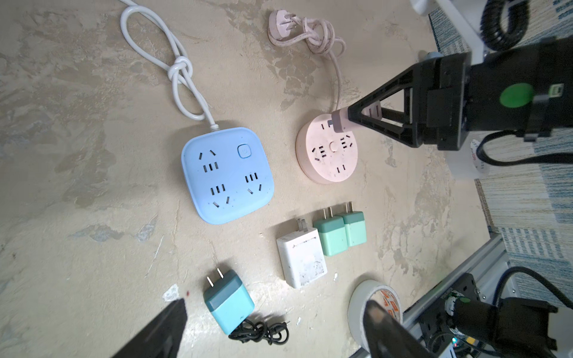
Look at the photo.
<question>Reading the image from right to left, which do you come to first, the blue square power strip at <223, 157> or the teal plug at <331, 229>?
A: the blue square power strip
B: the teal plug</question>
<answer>B: the teal plug</answer>
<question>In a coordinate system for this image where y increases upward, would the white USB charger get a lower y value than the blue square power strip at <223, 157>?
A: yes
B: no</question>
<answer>A: yes</answer>
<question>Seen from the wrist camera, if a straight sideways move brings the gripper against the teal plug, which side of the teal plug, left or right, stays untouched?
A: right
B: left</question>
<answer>A: right</answer>
